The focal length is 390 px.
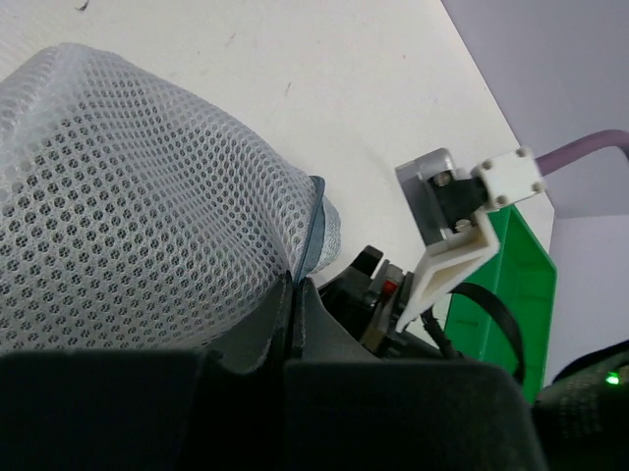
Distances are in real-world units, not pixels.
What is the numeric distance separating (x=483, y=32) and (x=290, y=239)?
591 millimetres

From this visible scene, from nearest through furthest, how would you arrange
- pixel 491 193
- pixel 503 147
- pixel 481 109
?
pixel 491 193
pixel 481 109
pixel 503 147

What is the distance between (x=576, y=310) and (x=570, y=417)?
0.833m

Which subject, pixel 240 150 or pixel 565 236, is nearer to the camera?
pixel 240 150

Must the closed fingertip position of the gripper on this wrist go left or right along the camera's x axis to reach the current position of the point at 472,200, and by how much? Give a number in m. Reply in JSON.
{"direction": "right", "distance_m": 0.066}

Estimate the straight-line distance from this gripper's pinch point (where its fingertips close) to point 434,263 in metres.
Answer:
0.055

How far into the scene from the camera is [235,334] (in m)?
0.089

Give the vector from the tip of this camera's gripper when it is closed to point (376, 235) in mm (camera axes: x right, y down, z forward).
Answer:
(78, -21, 284)

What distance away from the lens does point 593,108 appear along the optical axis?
24.39 inches

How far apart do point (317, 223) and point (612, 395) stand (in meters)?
0.104

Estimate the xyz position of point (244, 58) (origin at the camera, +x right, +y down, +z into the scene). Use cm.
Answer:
(-5.8, -15.1, 32.0)

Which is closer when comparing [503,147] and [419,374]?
[419,374]

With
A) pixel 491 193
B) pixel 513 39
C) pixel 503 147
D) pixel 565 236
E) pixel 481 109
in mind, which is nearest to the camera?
pixel 491 193

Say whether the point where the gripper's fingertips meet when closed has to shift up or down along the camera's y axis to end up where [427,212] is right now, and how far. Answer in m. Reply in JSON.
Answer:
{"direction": "up", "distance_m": 0.028}

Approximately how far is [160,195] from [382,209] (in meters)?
0.319

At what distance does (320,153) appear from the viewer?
0.377 metres

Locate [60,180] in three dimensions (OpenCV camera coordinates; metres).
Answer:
(-0.095, -0.022, 0.142)

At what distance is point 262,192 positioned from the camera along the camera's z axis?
0.504ft

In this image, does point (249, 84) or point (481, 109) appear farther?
point (481, 109)

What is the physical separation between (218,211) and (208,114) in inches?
2.06

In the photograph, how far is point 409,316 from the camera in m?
0.156

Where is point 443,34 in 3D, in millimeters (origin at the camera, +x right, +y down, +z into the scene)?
(188, -293, 549)

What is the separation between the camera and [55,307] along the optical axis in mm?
137

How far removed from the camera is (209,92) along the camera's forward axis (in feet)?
0.979

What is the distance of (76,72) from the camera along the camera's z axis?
0.524ft

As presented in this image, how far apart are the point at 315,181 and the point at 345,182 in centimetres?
25.1

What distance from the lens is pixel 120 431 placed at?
0.030 meters
